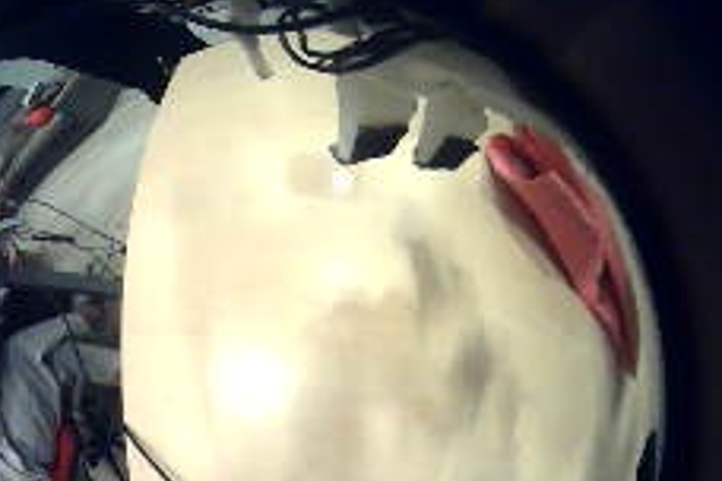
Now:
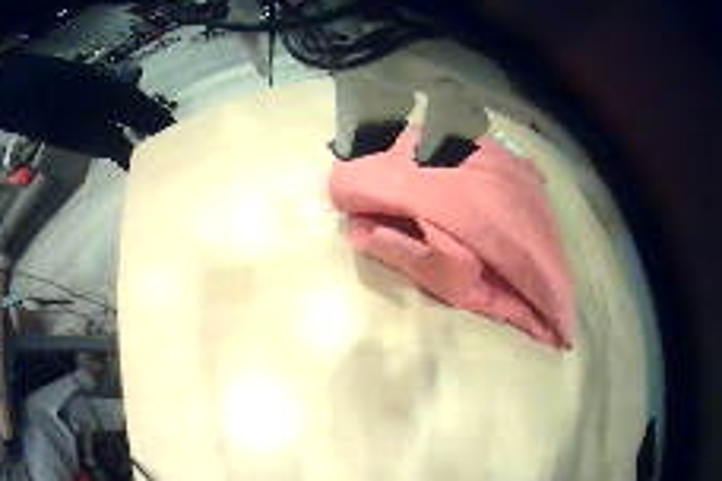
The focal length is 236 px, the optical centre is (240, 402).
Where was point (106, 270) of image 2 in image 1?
[117, 211]
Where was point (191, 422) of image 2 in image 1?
[225, 376]
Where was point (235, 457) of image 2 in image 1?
[292, 439]
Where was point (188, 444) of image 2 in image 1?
[213, 410]
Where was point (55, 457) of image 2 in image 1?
[36, 408]
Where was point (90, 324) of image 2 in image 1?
[92, 265]
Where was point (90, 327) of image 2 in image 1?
[91, 268]
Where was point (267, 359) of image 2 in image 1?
[375, 289]
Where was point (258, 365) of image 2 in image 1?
[358, 296]
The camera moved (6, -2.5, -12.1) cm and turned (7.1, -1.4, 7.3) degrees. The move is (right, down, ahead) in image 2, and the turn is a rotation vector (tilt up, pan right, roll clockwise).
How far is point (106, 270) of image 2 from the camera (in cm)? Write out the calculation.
In image 1: (117, 211)
Lens distortion: too large to triangulate
Depth ≈ 144.7 cm
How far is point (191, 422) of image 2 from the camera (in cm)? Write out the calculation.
In image 1: (225, 376)
Lens distortion: small
With the camera's turn undone = (225, 376) rotated by (-7.1, 1.4, -7.3) degrees = (230, 407)
Disparity in x = 230 − 191 = 39 px
Pixels from centre = 230 − 240 = -10 px
Depth = (focal length × move right − pixels from centre × move ahead) ÷ disparity = (236 × 6 − (-10) × (-12.1)) ÷ 39 = (1416 − 121) ÷ 39 = 1295 ÷ 39 = 33.2 cm
